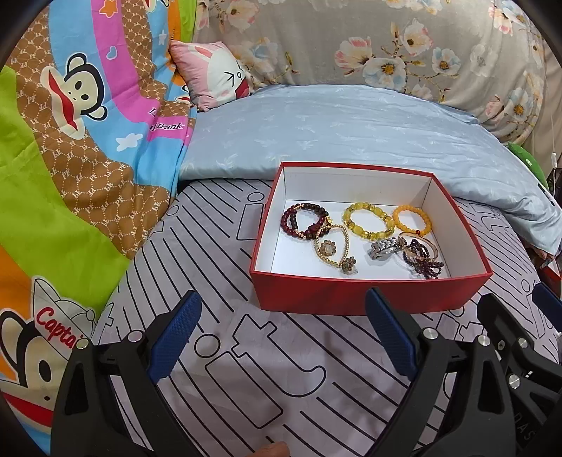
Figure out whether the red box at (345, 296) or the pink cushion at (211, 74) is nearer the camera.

the red box

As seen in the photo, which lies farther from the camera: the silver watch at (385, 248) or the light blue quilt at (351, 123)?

the light blue quilt

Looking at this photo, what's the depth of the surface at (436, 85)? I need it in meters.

0.692 metres

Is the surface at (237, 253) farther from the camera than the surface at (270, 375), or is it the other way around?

the surface at (237, 253)

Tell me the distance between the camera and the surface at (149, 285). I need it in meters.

0.223 metres

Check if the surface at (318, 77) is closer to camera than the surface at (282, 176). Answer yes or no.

no

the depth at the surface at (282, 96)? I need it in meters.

0.780 metres

